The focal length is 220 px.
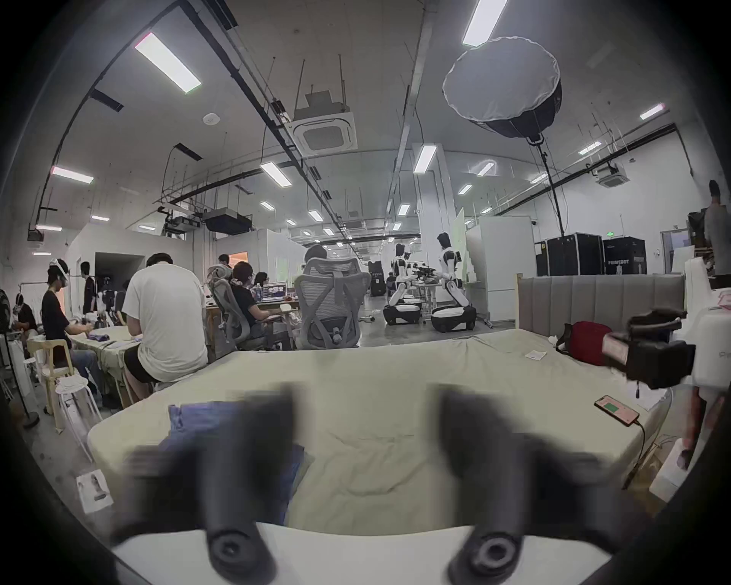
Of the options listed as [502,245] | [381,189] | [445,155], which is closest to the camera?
[502,245]

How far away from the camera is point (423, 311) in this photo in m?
4.43

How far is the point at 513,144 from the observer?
4749mm

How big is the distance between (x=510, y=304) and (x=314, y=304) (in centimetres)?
315.3

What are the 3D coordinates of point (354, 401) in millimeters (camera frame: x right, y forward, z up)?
(-38, 673, -363)

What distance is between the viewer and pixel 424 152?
3.70m

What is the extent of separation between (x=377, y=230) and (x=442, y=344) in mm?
7679

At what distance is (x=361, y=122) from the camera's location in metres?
4.45

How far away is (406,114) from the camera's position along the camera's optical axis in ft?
11.11

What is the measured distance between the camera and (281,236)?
23.512ft

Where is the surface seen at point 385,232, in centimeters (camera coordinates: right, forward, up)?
(73.9, 804.0, 232.9)

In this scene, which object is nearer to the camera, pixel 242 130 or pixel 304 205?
pixel 242 130

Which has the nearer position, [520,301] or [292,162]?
[520,301]

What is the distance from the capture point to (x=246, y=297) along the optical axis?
5.453 ft

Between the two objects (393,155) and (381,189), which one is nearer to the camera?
(393,155)

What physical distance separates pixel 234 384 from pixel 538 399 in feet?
3.80

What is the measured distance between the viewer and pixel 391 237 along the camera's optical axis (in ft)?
25.18

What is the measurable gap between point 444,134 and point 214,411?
719.3 centimetres

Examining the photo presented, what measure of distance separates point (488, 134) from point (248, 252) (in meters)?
8.53

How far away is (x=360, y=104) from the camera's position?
376.6cm

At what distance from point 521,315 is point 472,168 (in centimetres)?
710.6

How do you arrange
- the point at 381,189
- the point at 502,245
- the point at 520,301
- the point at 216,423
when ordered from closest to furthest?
1. the point at 216,423
2. the point at 520,301
3. the point at 502,245
4. the point at 381,189

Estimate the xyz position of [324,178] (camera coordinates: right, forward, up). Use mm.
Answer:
(-1483, 6923, 4054)
